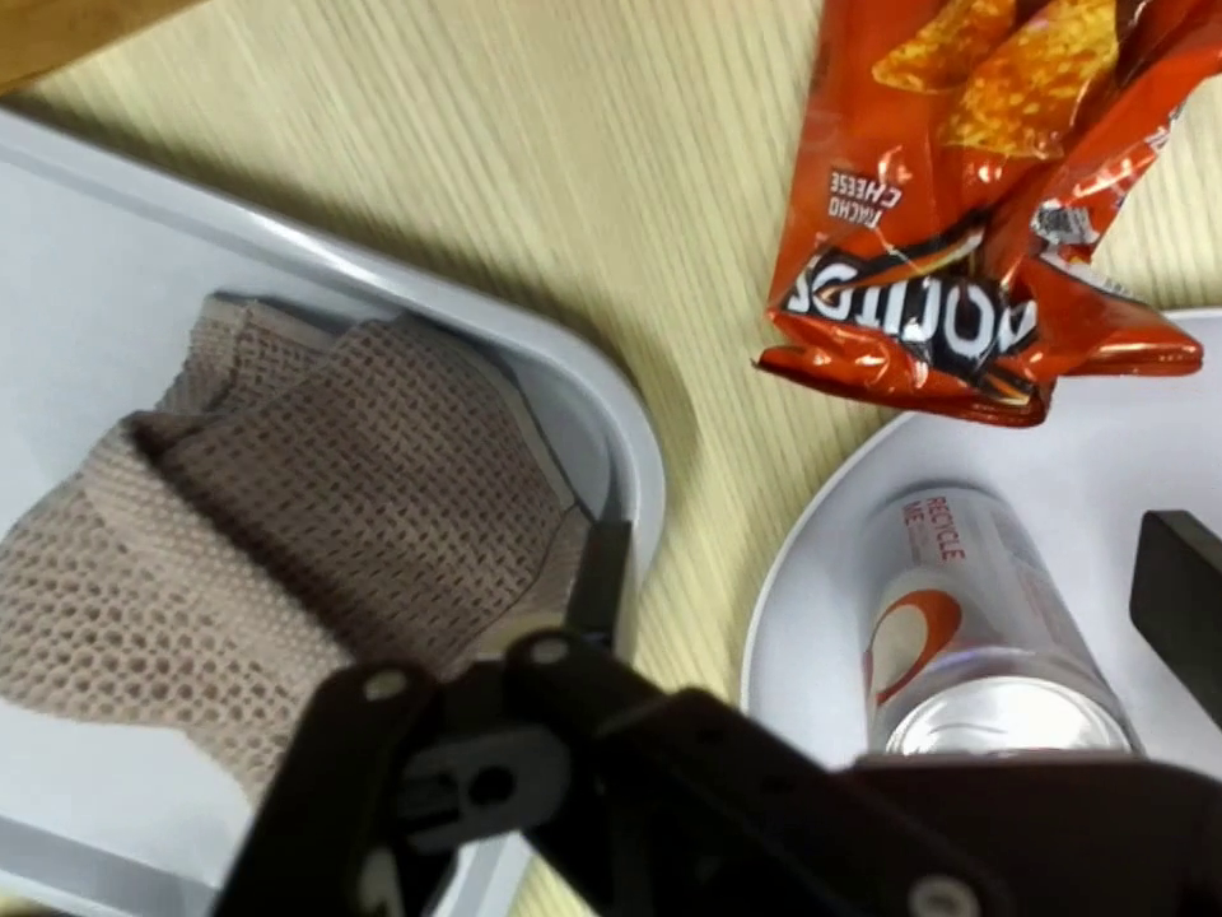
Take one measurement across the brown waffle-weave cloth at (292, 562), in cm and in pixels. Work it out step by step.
Actual size ≈ 12.3 cm
Opposite edges: (152, 724), (474, 353)
Apparent size = √((474 − 152)² + (724 − 353)²) = 491 px
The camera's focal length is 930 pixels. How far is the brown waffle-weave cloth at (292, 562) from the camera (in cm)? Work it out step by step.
Distance = focal length × actual size / apparent size = 930 × 12.3 / 491 = 23.3 cm
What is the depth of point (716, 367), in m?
0.285
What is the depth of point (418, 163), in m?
0.268
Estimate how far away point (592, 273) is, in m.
0.276
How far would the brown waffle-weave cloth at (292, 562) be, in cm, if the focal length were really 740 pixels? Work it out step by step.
Distance = focal length × actual size / apparent size = 740 × 12.3 / 491 = 18.5 cm
